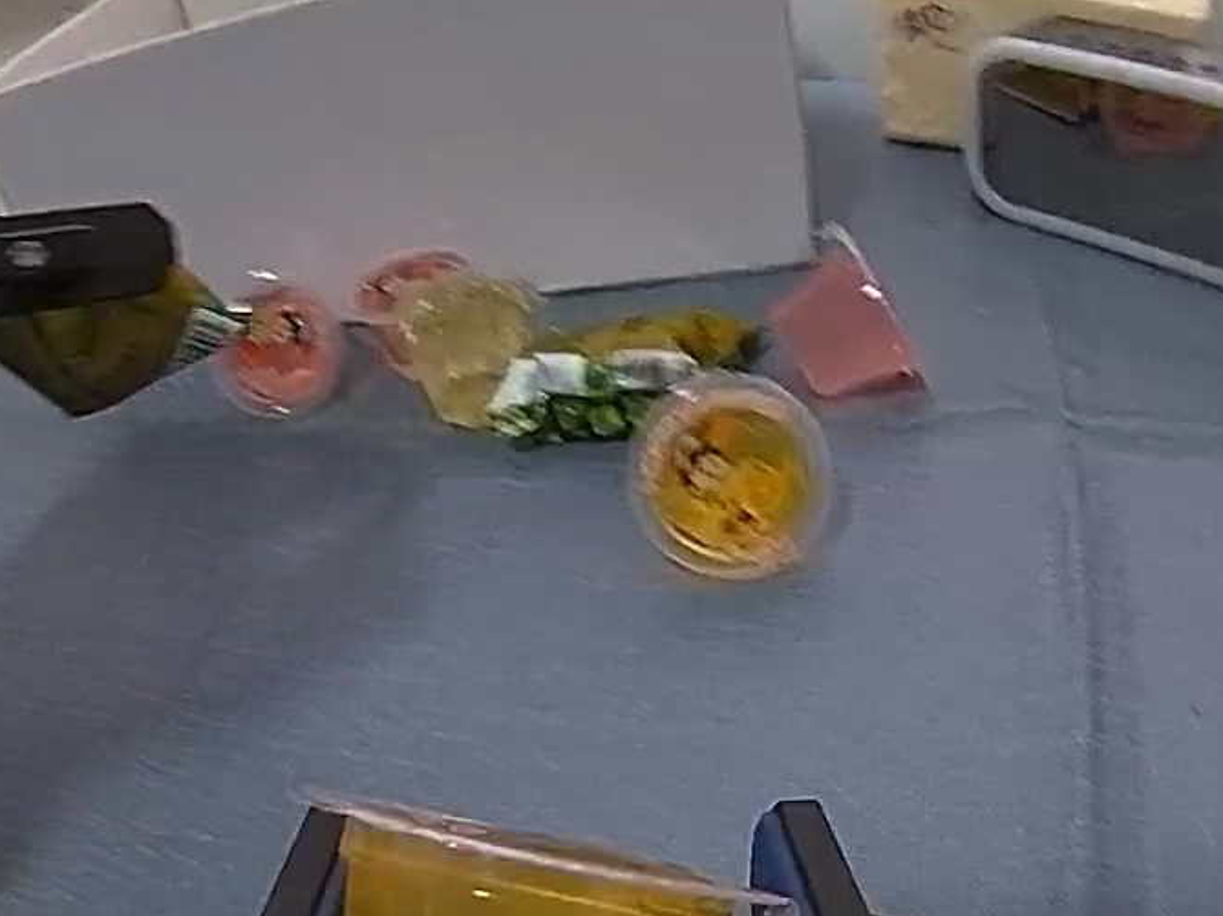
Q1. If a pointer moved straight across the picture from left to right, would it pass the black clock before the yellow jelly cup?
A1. No.

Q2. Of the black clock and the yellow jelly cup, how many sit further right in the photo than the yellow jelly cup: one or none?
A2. One.

